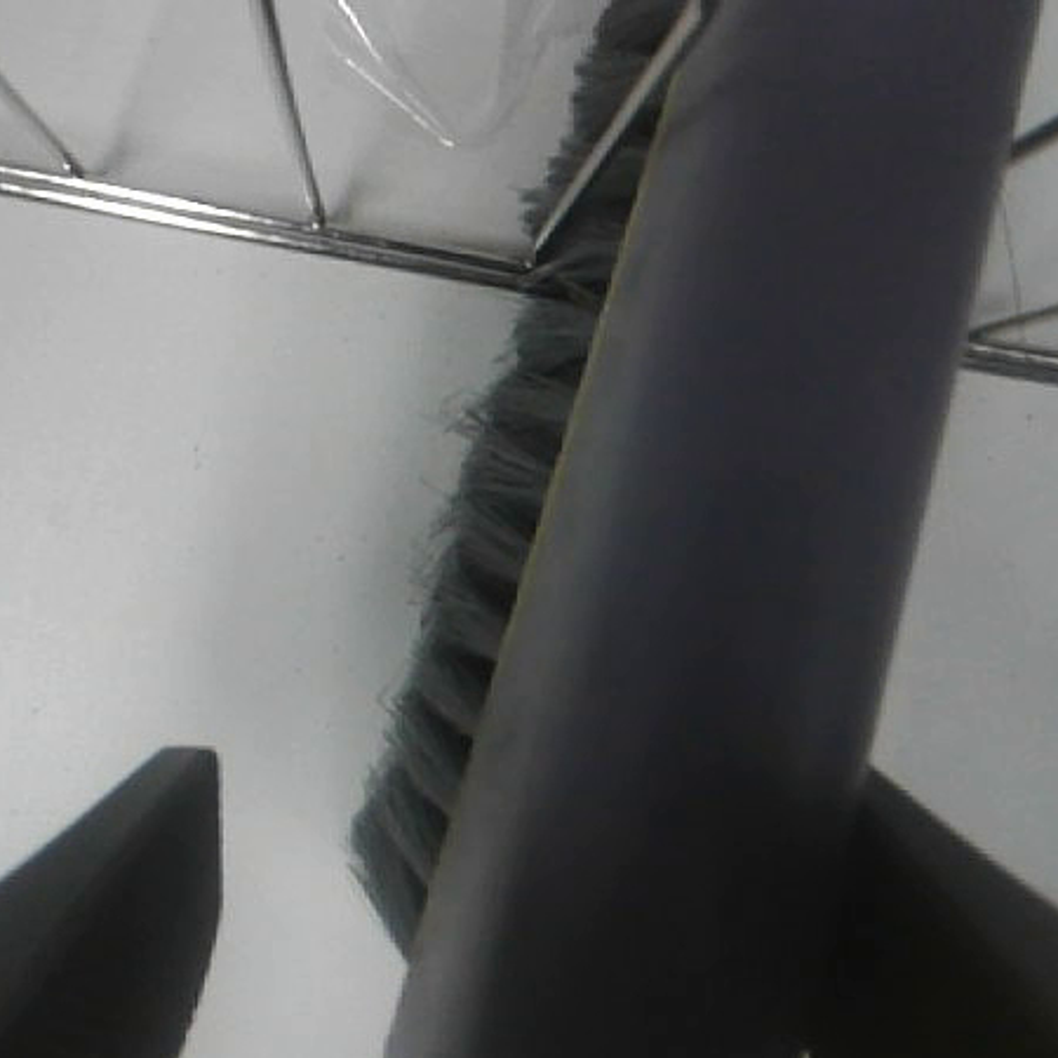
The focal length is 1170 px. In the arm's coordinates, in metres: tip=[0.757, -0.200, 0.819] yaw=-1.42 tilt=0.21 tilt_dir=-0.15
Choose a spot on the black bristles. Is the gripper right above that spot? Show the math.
Black bristles: pixel (473, 591)
Going straight down, the gripper lands at: (501, 828)
Offset right in the image ~ 0.002 m
Offset up in the image ~ 0.008 m
Image right, in the arm's axes = (cos(yaw), sin(yaw)) = (cos(-1.42), sin(-1.42)) = (0.150, -0.989)
Image up, in the arm's axes = (-sin(yaw), cos(yaw)) = (0.989, 0.150)
Move = offset right * image right + offset up * image up = 0.002 * (0.150, -0.989) + 0.008 * (0.989, 0.150) = (0.008, -0.001) m
Target = tip + move = (0.757, -0.200) + (0.008, -0.001) = (0.765, -0.201) m
Length of the move = sqrt(0.008**2 + (-0.001)**2) = 0.008 m
Lined up (within 0.02 m)? 0.008 < 0.02, so yes
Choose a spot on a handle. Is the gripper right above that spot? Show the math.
Handle: pixel (734, 591)
Going straight down, the gripper lands at: (501, 828)
Offset right in the image ~ 0.018 m
Offset up in the image ~ 0.029 m
Image right, in the arm's axes = (cos(yaw), sin(yaw)) = (cos(-1.42), sin(-1.42)) = (0.150, -0.989)
Image up, in the arm's axes = (-sin(yaw), cos(yaw)) = (0.989, 0.150)
Move = offset right * image right + offset up * image up = 0.018 * (0.150, -0.989) + 0.029 * (0.989, 0.150) = (0.031, -0.013) m
Target = tip + move = (0.757, -0.200) + (0.031, -0.013) = (0.788, -0.213) m
Length of the move = sqrt(0.031**2 + (-0.013)**2) = 0.034 m
Lined up (within 0.02 m)? 0.034 >= 0.02, so no
